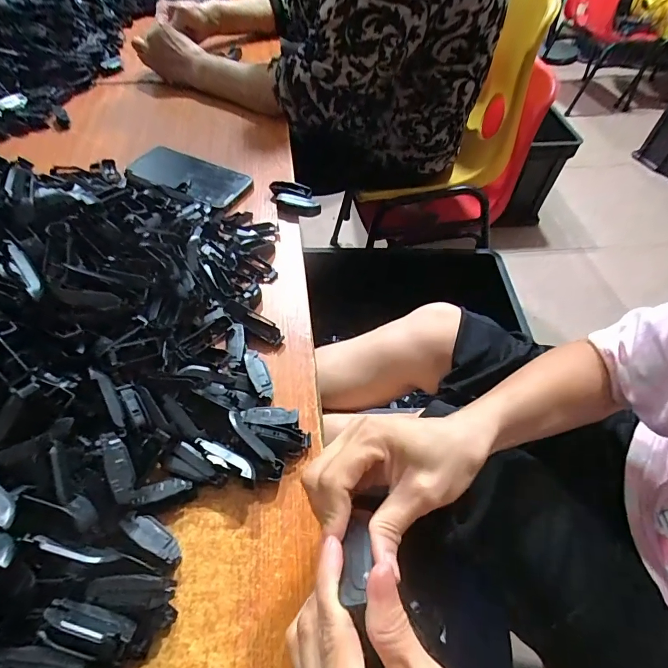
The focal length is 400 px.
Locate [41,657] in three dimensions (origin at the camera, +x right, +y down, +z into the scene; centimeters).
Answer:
(-15.8, 17.5, 21.5)

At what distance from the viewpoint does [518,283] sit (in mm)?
1239

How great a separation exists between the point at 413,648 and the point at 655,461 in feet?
1.122

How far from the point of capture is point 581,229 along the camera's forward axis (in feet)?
5.468

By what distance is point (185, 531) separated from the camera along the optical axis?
0.283m

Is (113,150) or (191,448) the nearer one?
(191,448)

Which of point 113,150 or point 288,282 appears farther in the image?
point 113,150

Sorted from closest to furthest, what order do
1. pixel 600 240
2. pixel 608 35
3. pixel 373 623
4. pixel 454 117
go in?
pixel 373 623 < pixel 454 117 < pixel 600 240 < pixel 608 35

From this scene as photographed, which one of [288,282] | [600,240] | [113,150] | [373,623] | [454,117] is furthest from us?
[600,240]

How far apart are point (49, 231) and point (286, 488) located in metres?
0.278

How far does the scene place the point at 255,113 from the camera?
2.139ft

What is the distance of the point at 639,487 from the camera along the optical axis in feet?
1.214

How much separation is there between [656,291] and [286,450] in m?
1.891

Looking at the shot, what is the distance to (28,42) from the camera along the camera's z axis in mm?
655

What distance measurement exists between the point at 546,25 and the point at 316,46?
1.405ft

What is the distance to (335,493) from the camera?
215 mm

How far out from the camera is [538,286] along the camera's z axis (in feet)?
4.065

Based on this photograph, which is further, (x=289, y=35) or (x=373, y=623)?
(x=289, y=35)

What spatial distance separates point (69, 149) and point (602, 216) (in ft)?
6.141

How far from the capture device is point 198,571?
0.270 metres

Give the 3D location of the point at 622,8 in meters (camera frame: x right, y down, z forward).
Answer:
(1.442, -1.625, 1.983)

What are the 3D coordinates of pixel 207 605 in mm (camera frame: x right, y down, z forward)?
(-82, 177, 259)

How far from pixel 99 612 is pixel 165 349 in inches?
7.41
